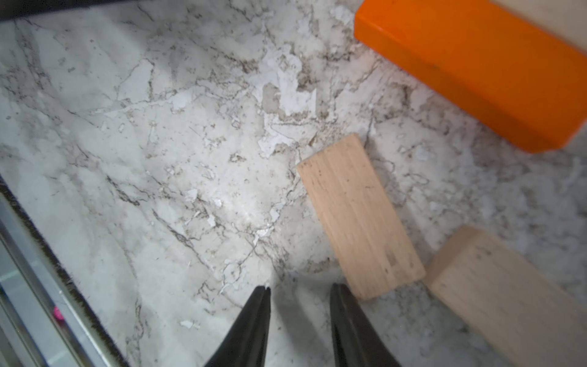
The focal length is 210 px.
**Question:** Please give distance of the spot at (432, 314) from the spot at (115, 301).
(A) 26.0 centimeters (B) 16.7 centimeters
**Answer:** (B)

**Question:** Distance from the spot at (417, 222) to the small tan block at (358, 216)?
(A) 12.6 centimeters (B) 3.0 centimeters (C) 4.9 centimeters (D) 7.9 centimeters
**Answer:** (B)

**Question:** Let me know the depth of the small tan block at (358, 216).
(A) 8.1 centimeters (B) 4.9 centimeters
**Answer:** (A)

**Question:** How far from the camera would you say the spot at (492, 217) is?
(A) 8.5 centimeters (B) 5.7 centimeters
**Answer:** (A)

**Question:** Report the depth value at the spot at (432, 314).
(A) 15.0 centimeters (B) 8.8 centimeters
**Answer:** (B)

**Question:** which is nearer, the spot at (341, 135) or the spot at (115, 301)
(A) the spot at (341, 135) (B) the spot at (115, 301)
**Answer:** (A)

